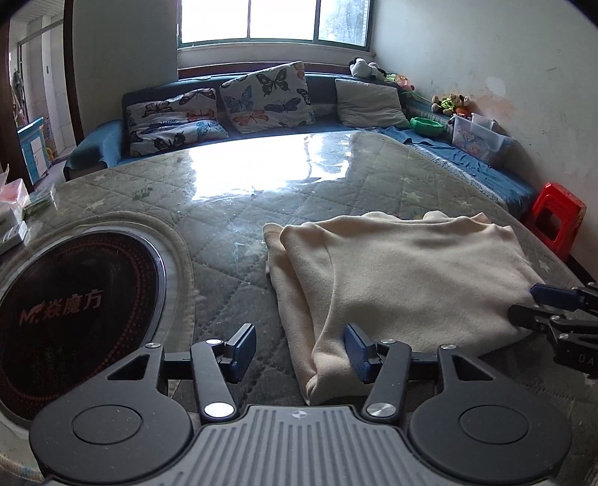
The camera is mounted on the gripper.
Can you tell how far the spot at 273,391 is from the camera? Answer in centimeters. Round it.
Roughly 15 cm

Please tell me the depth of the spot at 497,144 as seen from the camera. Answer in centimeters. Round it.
Roughly 132 cm

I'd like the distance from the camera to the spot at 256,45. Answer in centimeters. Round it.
Roughly 190 cm

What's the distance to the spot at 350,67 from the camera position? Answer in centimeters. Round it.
Roughly 192 cm

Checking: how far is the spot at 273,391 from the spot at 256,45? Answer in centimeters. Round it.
Roughly 273 cm

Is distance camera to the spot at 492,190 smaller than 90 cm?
No

